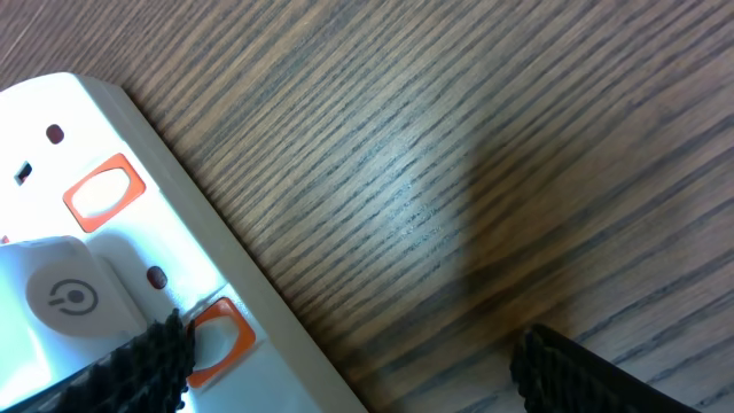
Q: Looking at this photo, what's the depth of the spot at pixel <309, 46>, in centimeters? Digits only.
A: 11.8
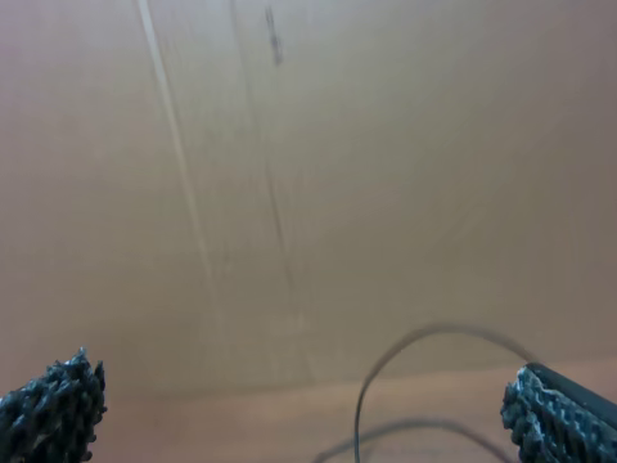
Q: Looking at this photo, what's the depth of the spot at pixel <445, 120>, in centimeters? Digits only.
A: 58.6
